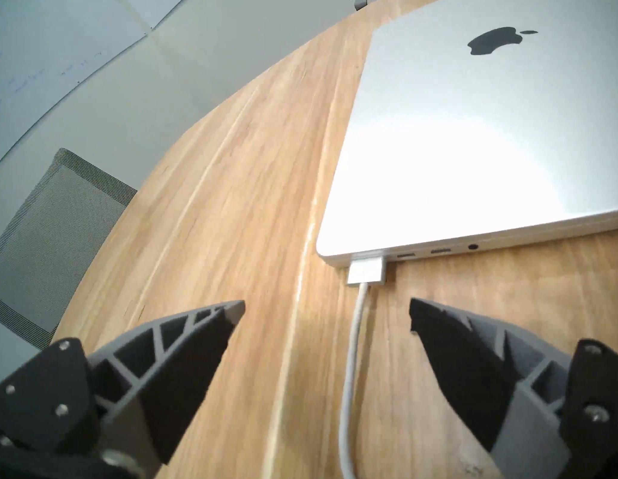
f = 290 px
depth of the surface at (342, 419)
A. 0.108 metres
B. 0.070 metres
A. 0.108 metres
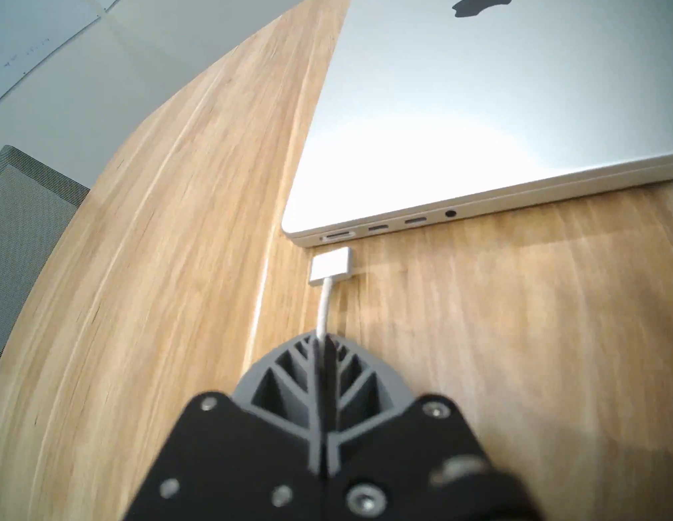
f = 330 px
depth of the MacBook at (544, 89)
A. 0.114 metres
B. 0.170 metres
A. 0.114 metres
